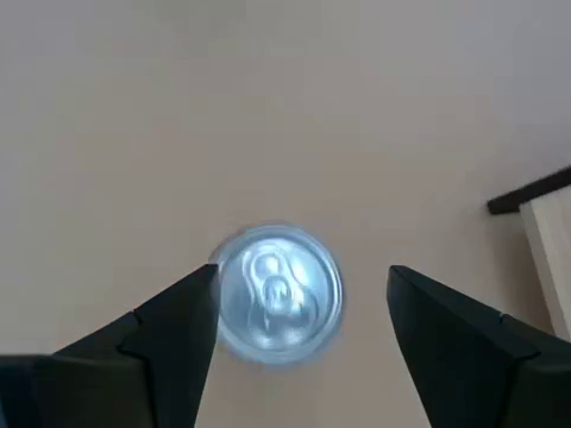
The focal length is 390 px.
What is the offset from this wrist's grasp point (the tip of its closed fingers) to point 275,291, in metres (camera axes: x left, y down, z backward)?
(0.010, 0.013, -0.049)

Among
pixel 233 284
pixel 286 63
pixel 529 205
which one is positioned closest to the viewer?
pixel 233 284

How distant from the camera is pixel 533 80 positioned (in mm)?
340

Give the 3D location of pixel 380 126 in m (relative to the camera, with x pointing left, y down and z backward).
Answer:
(-0.076, -0.071, -0.316)

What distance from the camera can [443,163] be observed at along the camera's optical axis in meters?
0.31

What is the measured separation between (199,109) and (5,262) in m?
0.18

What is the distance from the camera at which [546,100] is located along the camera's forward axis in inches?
13.24

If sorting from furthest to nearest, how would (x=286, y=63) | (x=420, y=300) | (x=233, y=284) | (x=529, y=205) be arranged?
1. (x=286, y=63)
2. (x=529, y=205)
3. (x=233, y=284)
4. (x=420, y=300)

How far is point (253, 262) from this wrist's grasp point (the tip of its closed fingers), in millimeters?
54

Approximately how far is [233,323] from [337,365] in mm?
139

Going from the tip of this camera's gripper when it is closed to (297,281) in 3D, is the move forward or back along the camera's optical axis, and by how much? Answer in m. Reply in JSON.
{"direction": "forward", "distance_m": 0.051}

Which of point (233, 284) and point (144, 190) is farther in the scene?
point (144, 190)

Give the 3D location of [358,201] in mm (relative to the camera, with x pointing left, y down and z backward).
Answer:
(-56, -10, -299)

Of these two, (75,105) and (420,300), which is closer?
(420,300)

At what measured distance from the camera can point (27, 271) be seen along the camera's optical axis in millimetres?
265

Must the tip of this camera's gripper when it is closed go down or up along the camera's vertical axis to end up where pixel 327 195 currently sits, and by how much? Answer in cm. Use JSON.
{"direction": "up", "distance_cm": 3.3}

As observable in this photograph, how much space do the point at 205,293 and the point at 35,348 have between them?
0.785 feet

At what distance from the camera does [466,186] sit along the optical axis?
12.20 inches

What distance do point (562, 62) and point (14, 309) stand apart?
0.49m

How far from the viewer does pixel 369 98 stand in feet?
1.05

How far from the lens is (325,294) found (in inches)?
6.39

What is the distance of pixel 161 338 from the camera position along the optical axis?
0.07m

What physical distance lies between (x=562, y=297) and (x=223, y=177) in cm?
24.3

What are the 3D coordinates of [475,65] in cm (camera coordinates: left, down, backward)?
(-16.3, -12.8, -33.7)

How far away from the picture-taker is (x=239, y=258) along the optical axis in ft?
0.52

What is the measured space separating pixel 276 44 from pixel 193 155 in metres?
0.12

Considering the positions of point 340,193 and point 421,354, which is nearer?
point 421,354
